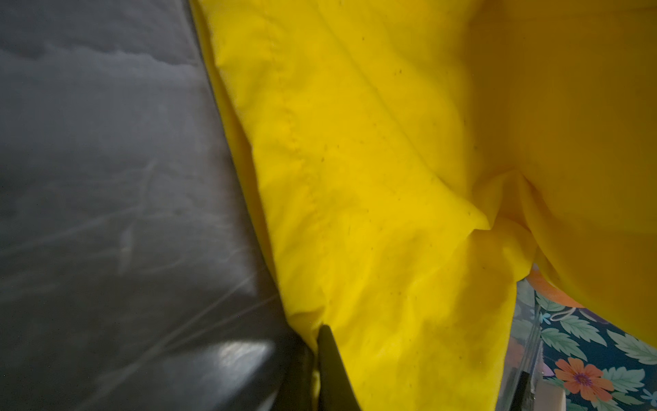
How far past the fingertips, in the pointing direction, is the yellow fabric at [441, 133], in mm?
Counting only the direction the gripper points, the yellow fabric at [441, 133] is ahead of the jaw tips by 84 millimetres.
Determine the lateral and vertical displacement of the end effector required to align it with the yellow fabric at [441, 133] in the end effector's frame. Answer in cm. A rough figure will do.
In the gripper frame, pointing the fingers straight at the yellow fabric at [441, 133] calls for a shift of 8 centimetres to the right and 6 centimetres up.
